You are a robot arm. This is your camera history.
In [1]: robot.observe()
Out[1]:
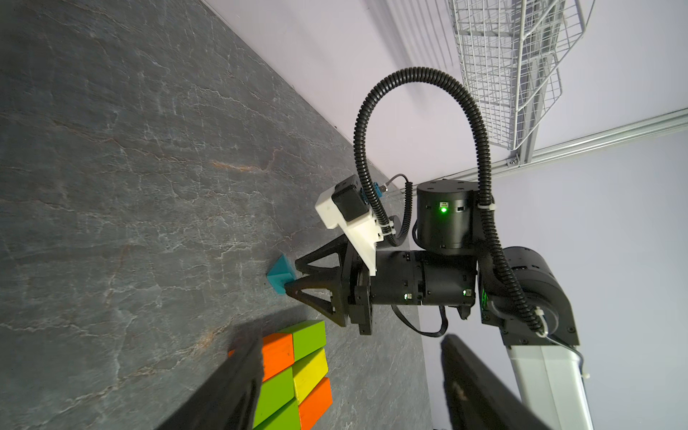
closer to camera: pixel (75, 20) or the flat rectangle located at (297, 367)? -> pixel (75, 20)
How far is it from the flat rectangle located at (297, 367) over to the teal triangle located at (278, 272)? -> ~4.0 inches
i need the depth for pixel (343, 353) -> ~15.5 inches
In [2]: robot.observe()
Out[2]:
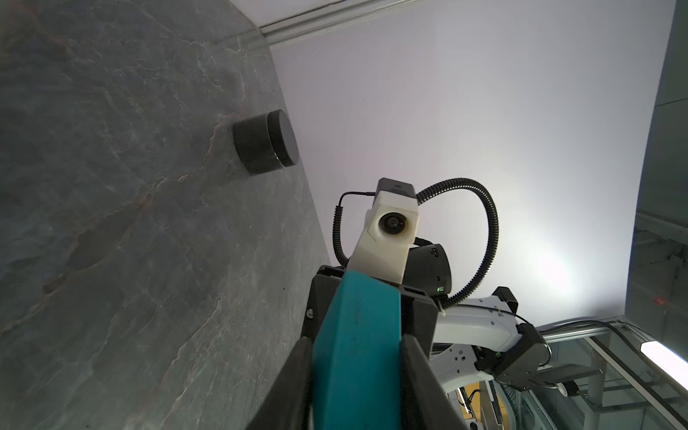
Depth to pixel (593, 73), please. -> ~23.2 inches
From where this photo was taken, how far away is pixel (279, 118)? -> ~11.4 inches
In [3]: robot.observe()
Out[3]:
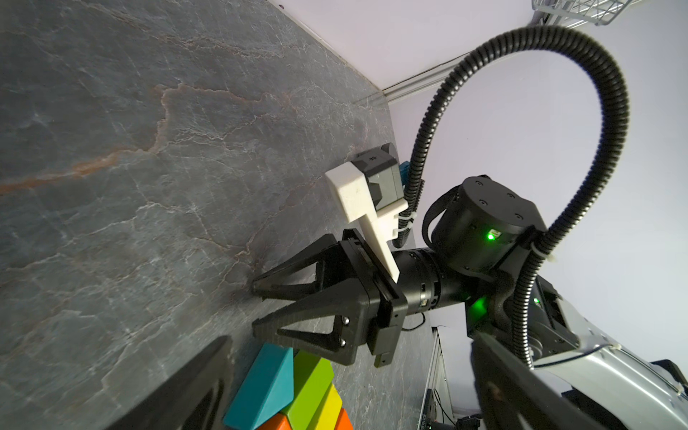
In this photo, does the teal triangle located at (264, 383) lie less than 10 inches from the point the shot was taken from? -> yes
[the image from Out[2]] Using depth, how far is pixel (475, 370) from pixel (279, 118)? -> ~18.3 inches
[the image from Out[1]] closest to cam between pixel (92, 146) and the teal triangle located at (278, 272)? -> pixel (92, 146)
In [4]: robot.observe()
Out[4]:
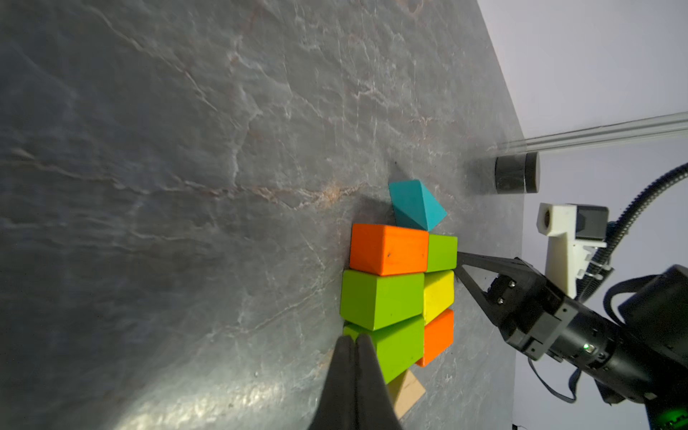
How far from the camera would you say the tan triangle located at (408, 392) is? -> ~6.8 inches
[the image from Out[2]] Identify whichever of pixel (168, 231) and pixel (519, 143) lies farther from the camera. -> pixel (519, 143)
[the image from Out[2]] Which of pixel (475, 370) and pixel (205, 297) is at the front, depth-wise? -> pixel (205, 297)
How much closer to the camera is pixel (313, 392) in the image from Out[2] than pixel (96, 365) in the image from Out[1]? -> 3.6 inches
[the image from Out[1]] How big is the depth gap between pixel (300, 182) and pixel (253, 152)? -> ~2.8 inches
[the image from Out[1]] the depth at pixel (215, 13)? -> ~12.6 inches
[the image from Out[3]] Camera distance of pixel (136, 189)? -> ~5.7 inches
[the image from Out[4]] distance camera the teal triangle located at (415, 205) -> ~7.5 inches
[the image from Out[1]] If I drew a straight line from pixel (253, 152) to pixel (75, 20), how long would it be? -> ~6.8 inches
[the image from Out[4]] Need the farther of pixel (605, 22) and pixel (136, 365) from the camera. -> pixel (605, 22)
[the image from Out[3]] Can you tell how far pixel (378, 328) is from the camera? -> ~6.2 inches
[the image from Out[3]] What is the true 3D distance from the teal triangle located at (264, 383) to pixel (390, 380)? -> ~12.6 inches
